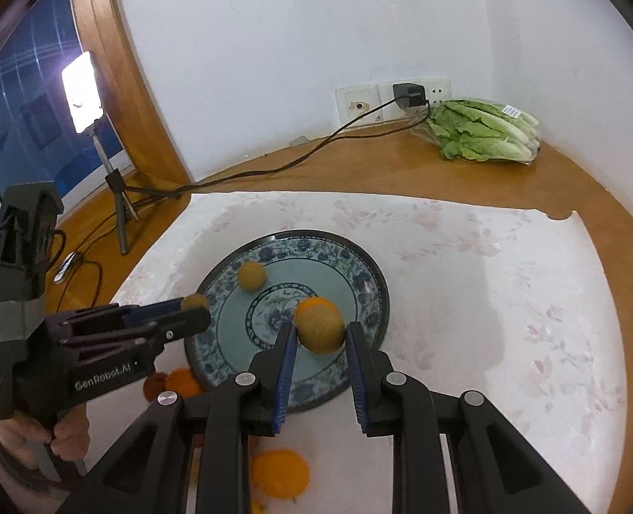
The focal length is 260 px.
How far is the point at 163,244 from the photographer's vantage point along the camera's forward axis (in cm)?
34.0

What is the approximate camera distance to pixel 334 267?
9.16 inches

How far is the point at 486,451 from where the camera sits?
4.1 cm

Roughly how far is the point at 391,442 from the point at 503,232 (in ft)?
0.728

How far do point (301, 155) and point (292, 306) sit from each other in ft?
1.058

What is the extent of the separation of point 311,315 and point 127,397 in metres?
0.230

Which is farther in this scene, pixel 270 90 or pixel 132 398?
pixel 270 90

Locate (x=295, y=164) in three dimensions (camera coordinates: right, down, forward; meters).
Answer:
(-0.036, -0.158, 0.420)

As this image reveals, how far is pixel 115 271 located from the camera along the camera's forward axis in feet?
1.147

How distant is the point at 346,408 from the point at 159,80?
0.556m

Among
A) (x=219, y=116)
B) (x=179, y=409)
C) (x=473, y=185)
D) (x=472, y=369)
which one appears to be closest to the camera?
(x=179, y=409)

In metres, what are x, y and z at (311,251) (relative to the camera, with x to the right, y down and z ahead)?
(-0.005, -0.005, 0.251)

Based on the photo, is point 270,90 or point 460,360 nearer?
point 460,360

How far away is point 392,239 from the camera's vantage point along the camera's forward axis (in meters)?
0.249

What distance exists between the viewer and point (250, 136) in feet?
1.517

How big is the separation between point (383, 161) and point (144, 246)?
1.368ft

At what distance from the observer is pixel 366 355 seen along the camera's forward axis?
9.1cm

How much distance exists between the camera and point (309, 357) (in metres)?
0.180

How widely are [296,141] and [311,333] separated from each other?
45.4 centimetres

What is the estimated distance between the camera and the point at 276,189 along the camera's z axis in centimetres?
37.6

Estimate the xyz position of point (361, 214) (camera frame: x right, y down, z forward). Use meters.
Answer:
(0.050, -0.047, 0.284)

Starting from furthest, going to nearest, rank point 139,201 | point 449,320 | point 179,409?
point 139,201, point 449,320, point 179,409

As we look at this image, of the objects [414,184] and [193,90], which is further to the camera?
[193,90]
